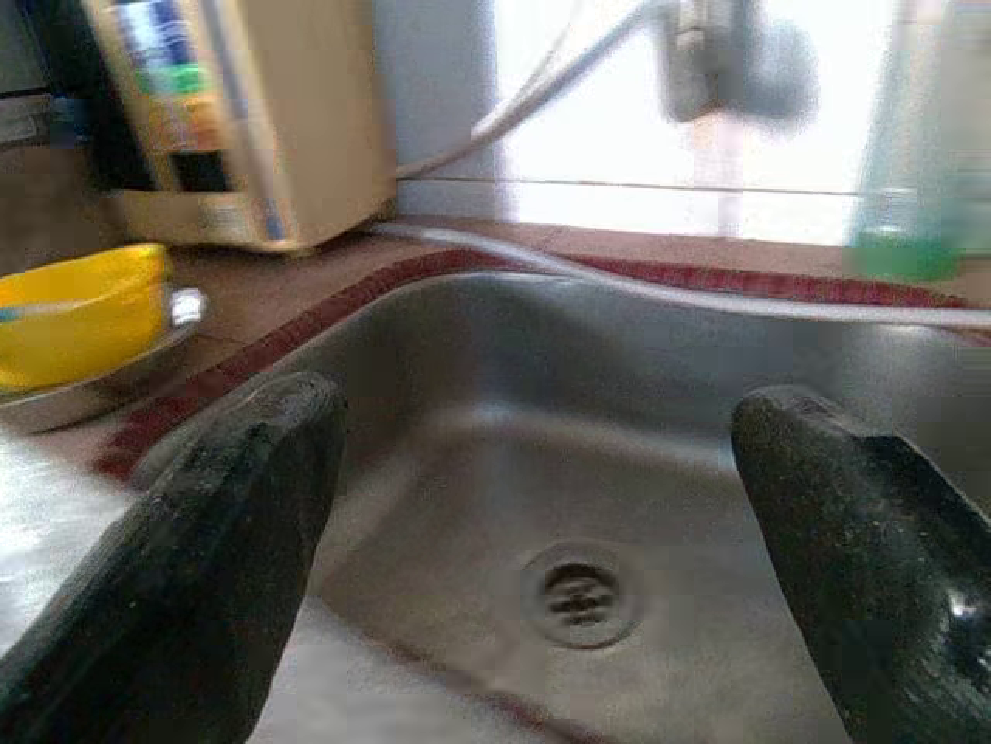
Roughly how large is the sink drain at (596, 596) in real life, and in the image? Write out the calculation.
Real span ≈ 7.7 cm
Edges: (524, 596), (637, 596)
Span in the image = 637 - 524 = 113 px
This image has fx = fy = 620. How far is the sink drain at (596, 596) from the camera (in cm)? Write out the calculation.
Distance = focal length * real span / span in the image = 620 * 7.7 / 113 = 42.2 cm
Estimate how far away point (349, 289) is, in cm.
47.3
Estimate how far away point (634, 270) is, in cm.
45.1
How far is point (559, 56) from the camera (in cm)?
48.1
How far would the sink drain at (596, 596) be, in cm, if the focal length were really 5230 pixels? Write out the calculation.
Distance = focal length * real span / span in the image = 5230 * 7.7 / 113 = 356.4 cm
